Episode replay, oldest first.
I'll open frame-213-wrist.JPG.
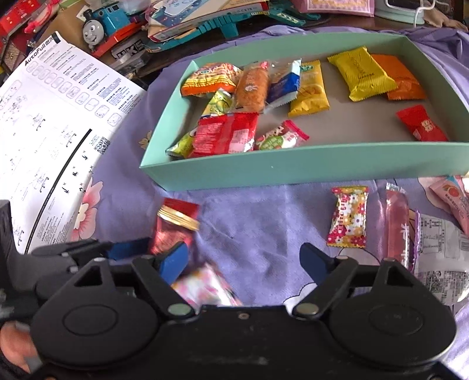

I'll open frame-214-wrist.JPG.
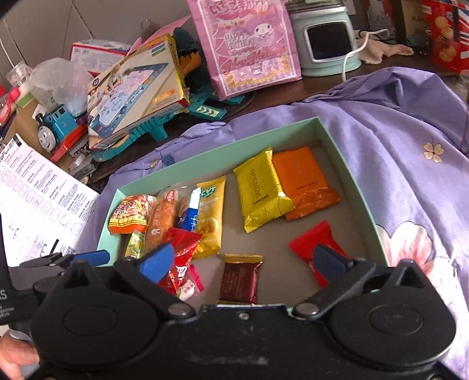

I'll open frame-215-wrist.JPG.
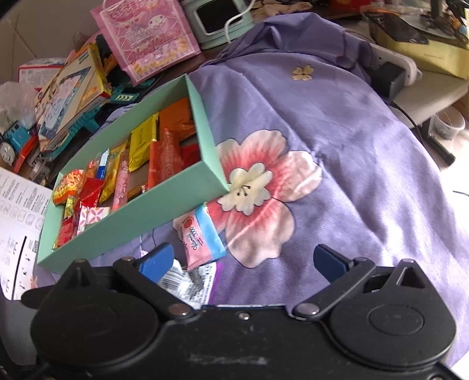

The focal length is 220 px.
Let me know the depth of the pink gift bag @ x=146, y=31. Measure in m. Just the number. 0.393
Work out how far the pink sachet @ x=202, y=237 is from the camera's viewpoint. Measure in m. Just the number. 0.205
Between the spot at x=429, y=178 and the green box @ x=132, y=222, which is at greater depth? green box @ x=132, y=222
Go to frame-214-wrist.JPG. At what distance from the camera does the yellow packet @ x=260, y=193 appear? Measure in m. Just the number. 0.277
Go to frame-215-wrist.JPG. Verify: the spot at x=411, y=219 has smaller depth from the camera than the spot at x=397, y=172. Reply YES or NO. YES.
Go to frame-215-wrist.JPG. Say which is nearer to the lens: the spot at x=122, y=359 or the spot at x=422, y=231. spot at x=122, y=359
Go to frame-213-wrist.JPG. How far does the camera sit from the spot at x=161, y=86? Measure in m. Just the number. 0.447
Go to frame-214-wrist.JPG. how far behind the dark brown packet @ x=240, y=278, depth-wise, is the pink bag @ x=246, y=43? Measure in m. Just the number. 0.142
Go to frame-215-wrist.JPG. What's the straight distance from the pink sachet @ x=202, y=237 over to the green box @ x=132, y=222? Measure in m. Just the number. 0.097
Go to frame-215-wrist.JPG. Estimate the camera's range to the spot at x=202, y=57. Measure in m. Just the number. 0.497
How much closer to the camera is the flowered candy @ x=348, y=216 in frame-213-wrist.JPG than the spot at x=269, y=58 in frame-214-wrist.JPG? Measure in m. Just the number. 0.254
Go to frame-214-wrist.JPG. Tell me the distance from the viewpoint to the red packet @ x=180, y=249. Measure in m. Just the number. 0.261
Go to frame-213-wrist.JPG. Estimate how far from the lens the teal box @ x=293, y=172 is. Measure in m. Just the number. 0.202
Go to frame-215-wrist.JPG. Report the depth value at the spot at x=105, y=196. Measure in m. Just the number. 0.312
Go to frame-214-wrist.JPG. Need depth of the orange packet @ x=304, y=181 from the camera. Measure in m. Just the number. 0.269
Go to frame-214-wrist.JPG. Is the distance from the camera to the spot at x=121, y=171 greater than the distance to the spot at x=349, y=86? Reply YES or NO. YES.
